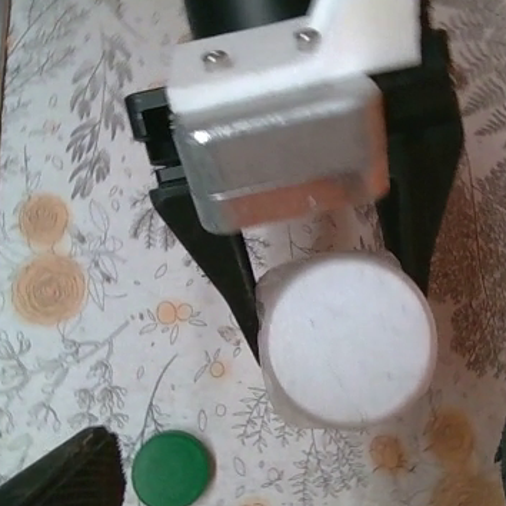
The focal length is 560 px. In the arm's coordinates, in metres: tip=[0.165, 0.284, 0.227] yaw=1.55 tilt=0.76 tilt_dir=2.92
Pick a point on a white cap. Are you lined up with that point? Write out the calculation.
White cap: pixel (350, 338)
Spot straight below the gripper: (236, 425)
Gap right in the image ~ 0.012 m
Gap up in the image ~ 0.021 m
Image right, in the arm's axes = (cos(yaw), sin(yaw)) = (cos(1.55), sin(1.55)) = (0.021, 1.000)
Image up, in the arm's axes = (-sin(yaw), cos(yaw)) = (-1.000, 0.021)
Move = gap right * image right + gap up * image up = 0.012 * (0.021, 1.000) + 0.021 * (-1.000, 0.021) = (-0.021, 0.012) m
Target = tip + move = (0.165, 0.284) + (-0.021, 0.012) = (0.144, 0.296) m
Distance to move = sqrt((-0.021)**2 + 0.012**2) = 0.024 m
Lined up (within 0.02 m)? 0.024 >= 0.02, so no
